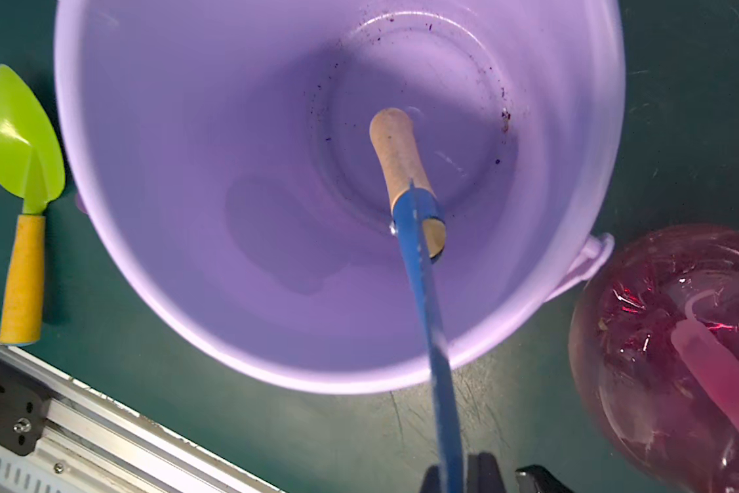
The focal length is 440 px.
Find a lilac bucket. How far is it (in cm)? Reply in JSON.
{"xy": [271, 4], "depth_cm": 23.6}
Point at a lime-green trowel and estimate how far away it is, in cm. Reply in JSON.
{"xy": [21, 143], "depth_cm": 36.8}
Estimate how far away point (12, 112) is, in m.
0.36
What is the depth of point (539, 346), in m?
0.34
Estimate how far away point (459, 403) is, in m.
0.36
